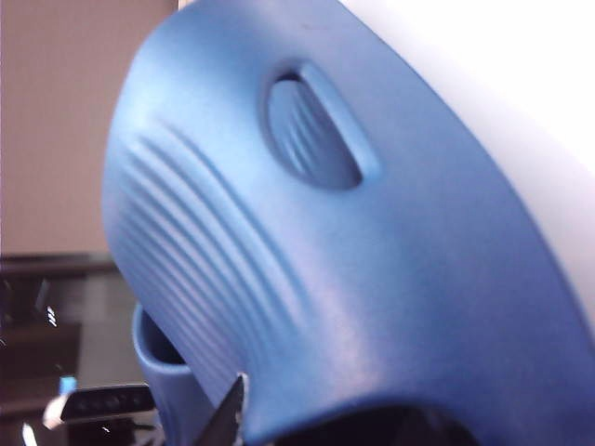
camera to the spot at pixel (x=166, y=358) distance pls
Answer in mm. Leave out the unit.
200
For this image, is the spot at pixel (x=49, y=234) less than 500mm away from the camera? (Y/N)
N
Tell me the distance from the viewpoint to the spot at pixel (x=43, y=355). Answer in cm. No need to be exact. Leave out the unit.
302
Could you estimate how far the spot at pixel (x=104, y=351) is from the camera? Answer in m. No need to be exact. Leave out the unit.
3.03
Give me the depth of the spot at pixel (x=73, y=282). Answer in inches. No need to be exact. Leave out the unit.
129
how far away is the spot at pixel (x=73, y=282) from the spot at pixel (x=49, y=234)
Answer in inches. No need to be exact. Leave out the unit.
116
